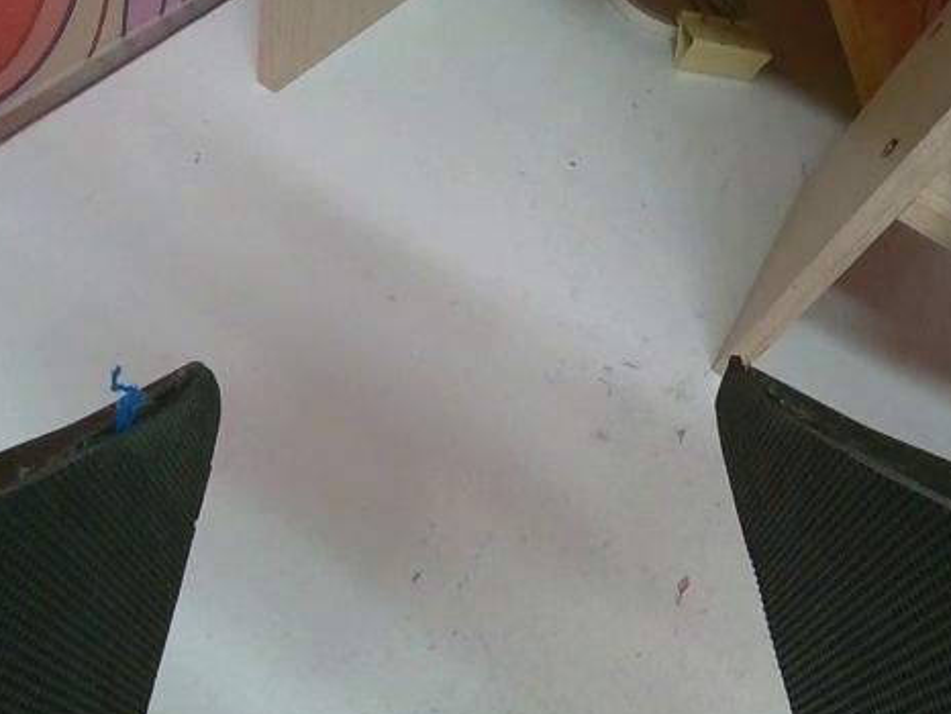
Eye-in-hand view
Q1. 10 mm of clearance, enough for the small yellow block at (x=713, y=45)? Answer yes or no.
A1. no

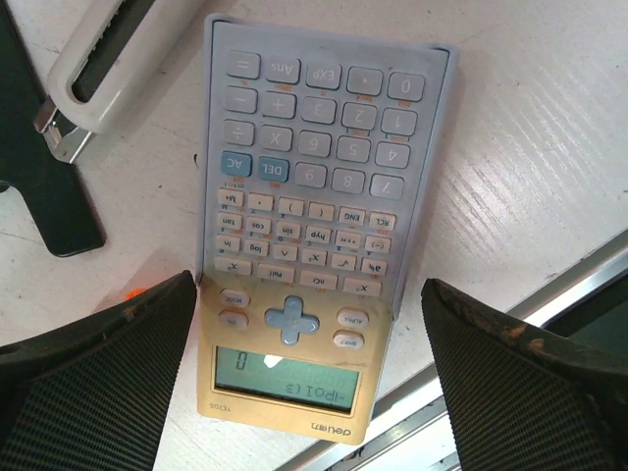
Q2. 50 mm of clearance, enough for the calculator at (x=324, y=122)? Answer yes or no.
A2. no

